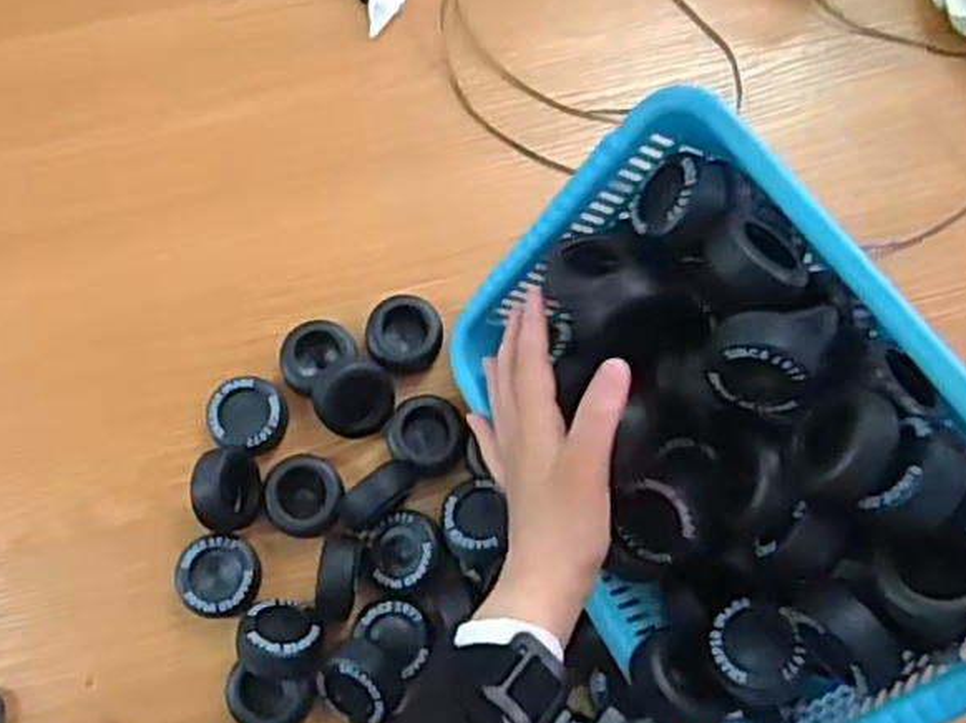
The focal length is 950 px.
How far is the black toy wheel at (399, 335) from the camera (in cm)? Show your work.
Edges: (403, 295), (403, 377)
Real size ≈ 5.6 cm
Apparent size = 377 - 295 = 82 px
Distance = focal length · real size / apparent size = 950 · 5.6 / 82 = 64.9 cm
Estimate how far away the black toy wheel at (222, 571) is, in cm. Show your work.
Edges: (173, 576), (261, 576)
Real size ≈ 5.5 cm
Apparent size = 261 - 173 = 88 px
Distance = focal length · real size / apparent size = 950 · 5.5 / 88 = 59.4 cm
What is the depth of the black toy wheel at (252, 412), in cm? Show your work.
Edges: (205, 416), (289, 416)
Real size ≈ 5.6 cm
Apparent size = 289 - 205 = 84 px
Distance = focal length · real size / apparent size = 950 · 5.6 / 84 = 63.3 cm
